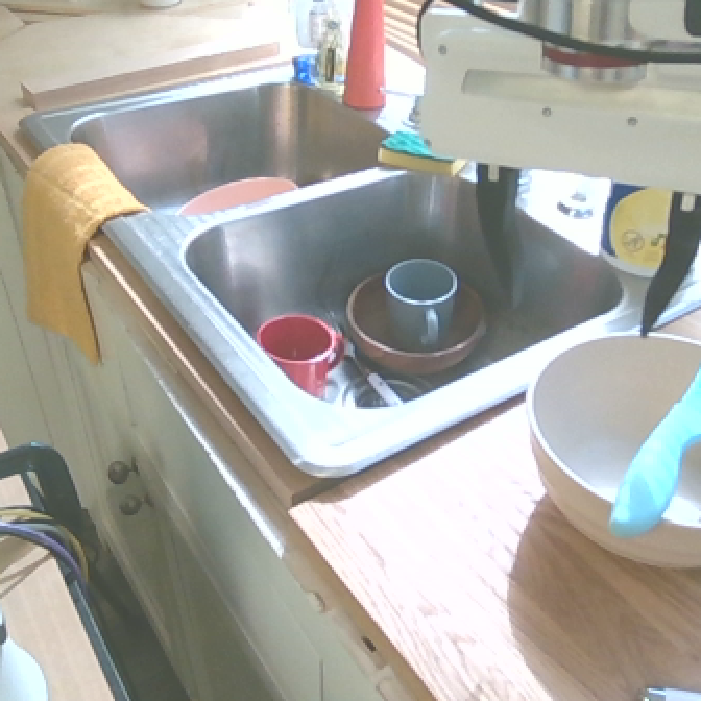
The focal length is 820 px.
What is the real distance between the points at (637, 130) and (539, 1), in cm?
8.3
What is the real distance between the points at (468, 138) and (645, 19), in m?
0.123
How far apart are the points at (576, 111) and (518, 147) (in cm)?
3.9
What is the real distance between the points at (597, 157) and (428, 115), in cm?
10.0
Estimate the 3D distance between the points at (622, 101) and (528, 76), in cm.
5.1
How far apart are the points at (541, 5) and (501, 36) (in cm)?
4.0
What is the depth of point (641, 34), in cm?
37.5
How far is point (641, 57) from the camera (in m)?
0.395
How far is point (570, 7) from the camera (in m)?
0.378
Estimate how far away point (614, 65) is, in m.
0.396
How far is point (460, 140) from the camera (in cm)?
47.1
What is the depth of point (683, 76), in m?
0.395
